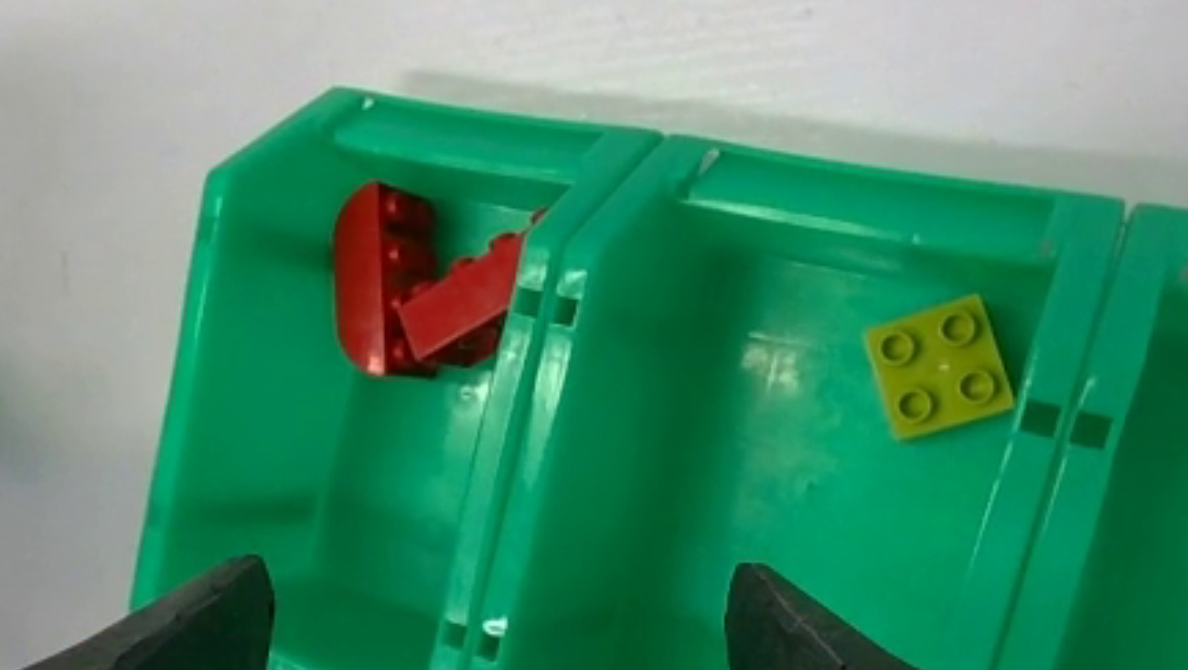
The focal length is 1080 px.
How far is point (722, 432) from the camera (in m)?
0.33
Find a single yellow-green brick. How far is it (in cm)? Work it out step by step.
Location: (936, 369)
Opposite edges: (879, 387), (997, 351)
Apparent size = √((997 - 879)² + (387 - 351)²) = 123 px
Real size ≈ 3.1 cm
Distance from the camera = focal length × real size / apparent size = 1080 × 3.1 / 123 = 27.2 cm
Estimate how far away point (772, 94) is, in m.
0.32
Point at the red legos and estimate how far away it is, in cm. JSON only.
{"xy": [415, 281], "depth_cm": 35.8}
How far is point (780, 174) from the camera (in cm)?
28.6
